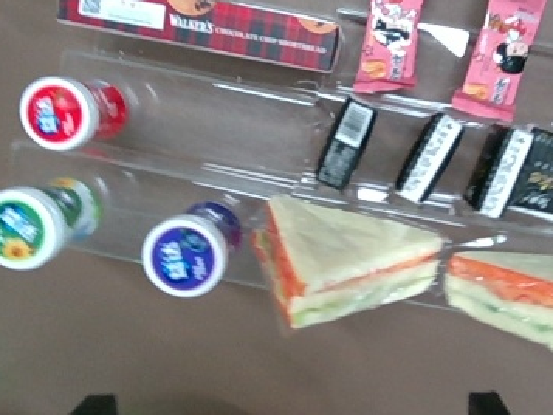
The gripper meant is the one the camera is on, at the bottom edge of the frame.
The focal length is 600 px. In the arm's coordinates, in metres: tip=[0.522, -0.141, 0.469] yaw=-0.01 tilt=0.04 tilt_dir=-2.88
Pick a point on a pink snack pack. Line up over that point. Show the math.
Pink snack pack: at (490, 89)
Going straight down, the gripper lands at: (344, 204)
Gap right in the picture: about 0.132 m
Gap up in the picture: about 0.090 m
Picture right, in the arm's axes = (cos(yaw), sin(yaw)) = (cos(-0.01), sin(-0.01)) = (1.000, -0.010)
Picture up, in the arm's axes = (-sin(yaw), cos(yaw)) = (0.010, 1.000)
Move = gap right * picture right + gap up * picture up = 0.132 * (1.000, -0.010) + 0.090 * (0.010, 1.000) = (0.133, 0.089) m
New position = tip + move = (0.522, -0.141) + (0.133, 0.089) = (0.655, -0.052) m
Distance to move = sqrt(0.133^2 + 0.089^2) = 0.160 m
Already lined up (within 0.02 m)? 0.160 >= 0.02, so no
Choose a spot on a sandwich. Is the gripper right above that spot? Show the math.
Sandwich: at (335, 262)
Going straight down, the gripper lands at: (344, 204)
Gap right in the picture: about -0.003 m
Gap up in the picture: about -0.025 m
Picture right, in the arm's axes = (cos(yaw), sin(yaw)) = (cos(-0.01), sin(-0.01)) = (1.000, -0.010)
Picture up, in the arm's axes = (-sin(yaw), cos(yaw)) = (0.010, 1.000)
Move = gap right * picture right + gap up * picture up = -0.003 * (1.000, -0.010) + (-0.025) * (0.010, 1.000) = (-0.003, -0.025) m
New position = tip + move = (0.522, -0.141) + (-0.003, -0.025) = (0.519, -0.166) m
Distance to move = sqrt((-0.003)^2 + (-0.025)^2) = 0.025 m
Lined up (within 0.02 m)? 0.025 >= 0.02, so no
